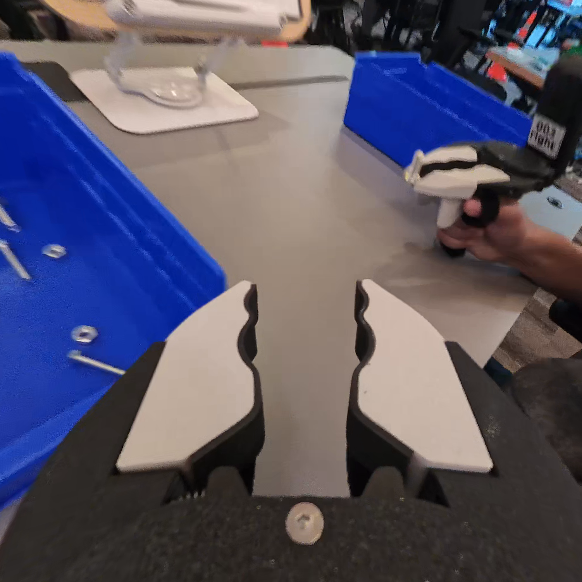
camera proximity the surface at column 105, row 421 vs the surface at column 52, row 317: The surface at column 105, row 421.
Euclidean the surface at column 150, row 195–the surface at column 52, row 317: 12.9 cm.
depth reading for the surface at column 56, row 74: 47.3 cm.
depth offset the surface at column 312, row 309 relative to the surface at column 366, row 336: 21.3 cm.
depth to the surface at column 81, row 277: 27.6 cm.
